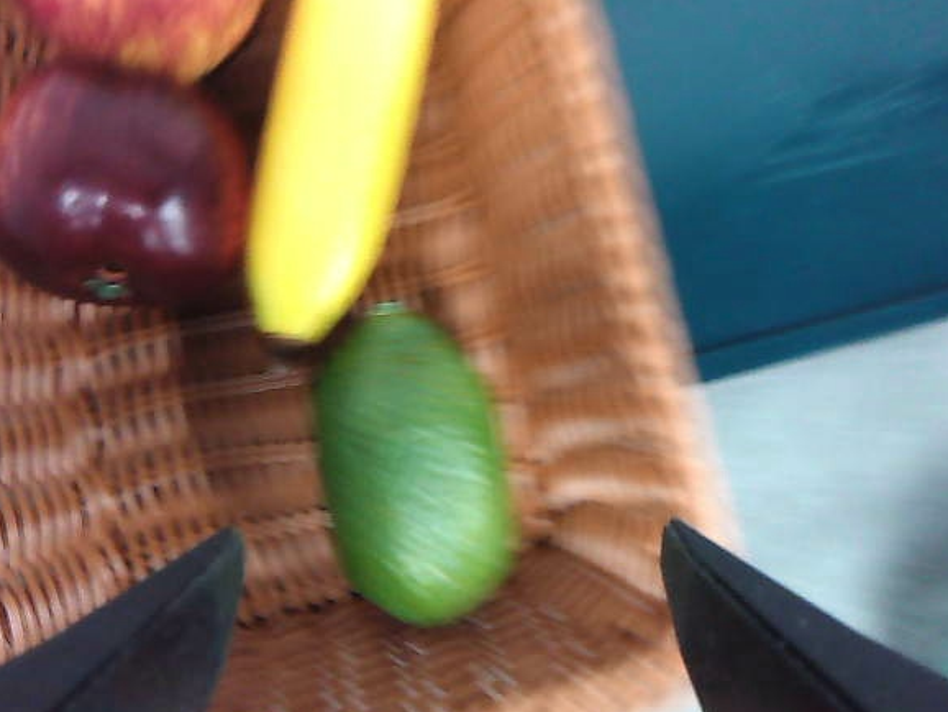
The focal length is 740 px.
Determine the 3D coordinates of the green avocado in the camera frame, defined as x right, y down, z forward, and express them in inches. (-0.4, 0.8, 7.0)
